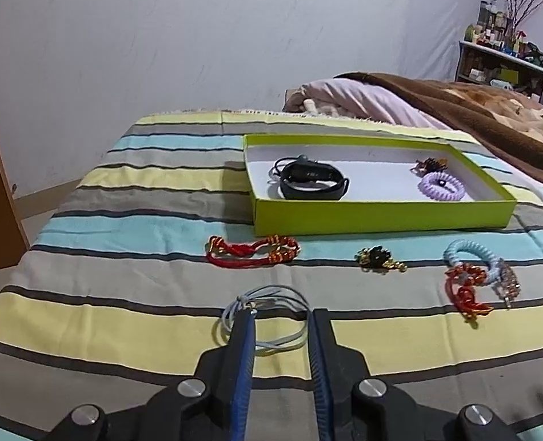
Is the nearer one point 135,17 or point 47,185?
point 135,17

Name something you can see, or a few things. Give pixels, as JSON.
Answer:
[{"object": "pale wire bracelet", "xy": [265, 317]}]

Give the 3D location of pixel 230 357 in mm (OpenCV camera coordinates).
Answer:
(-11, 37, 90)

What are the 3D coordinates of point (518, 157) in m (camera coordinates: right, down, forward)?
(0.579, -0.152, 0.669)

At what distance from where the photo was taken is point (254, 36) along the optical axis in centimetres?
131.1

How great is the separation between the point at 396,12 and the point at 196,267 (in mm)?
1958

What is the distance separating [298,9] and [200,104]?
60.3cm

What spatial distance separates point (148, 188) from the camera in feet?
1.117

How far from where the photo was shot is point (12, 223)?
848 millimetres

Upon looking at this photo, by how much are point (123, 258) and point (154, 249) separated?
0.084 ft

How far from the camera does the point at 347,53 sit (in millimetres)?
1602

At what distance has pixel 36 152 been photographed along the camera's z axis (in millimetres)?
1083

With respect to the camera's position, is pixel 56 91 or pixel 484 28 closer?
pixel 56 91

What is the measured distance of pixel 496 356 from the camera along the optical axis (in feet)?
0.621

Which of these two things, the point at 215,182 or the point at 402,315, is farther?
the point at 215,182

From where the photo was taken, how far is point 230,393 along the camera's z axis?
75 mm

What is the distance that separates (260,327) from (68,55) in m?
1.219

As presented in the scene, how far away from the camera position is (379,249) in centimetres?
26.2
